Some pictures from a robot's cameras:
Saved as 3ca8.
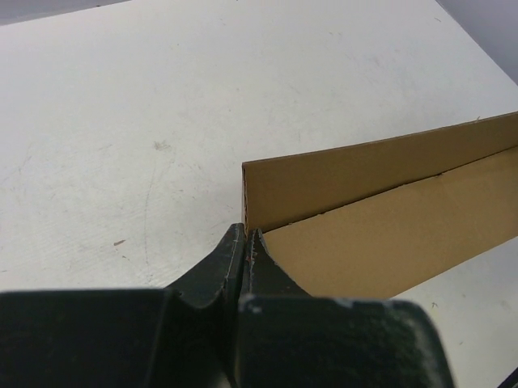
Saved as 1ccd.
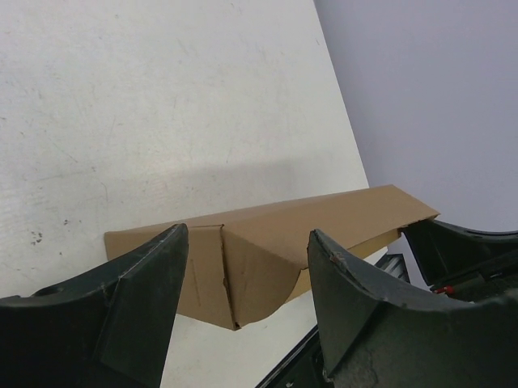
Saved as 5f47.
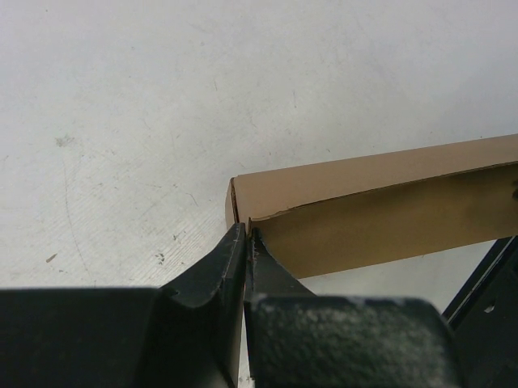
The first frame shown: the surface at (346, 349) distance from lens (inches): 1.2
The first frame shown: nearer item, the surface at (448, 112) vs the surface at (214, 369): surface at (214, 369)
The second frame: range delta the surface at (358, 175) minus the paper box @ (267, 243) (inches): 20.7
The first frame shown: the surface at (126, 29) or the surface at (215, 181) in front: surface at (215, 181)
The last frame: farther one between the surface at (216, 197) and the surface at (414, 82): surface at (414, 82)
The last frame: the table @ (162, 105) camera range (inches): 14.8
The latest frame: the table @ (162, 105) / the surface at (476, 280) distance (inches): 16.7
